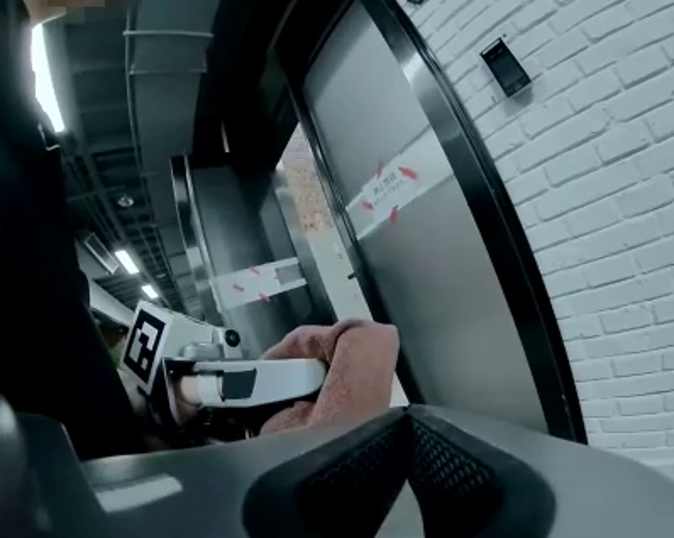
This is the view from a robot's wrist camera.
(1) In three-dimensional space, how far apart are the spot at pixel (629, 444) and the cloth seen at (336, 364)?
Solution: approximately 85.0 cm
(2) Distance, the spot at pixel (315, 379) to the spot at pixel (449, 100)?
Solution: approximately 72.3 cm
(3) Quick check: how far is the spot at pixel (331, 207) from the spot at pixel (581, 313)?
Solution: approximately 127.5 cm
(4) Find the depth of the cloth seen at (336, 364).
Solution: approximately 17.1 cm
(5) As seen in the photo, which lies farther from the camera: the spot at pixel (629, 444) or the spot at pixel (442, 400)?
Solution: the spot at pixel (442, 400)
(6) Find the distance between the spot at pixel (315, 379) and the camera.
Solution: approximately 17.0 cm
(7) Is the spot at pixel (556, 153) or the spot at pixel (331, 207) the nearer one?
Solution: the spot at pixel (556, 153)
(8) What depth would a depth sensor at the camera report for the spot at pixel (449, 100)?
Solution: approximately 56.7 cm
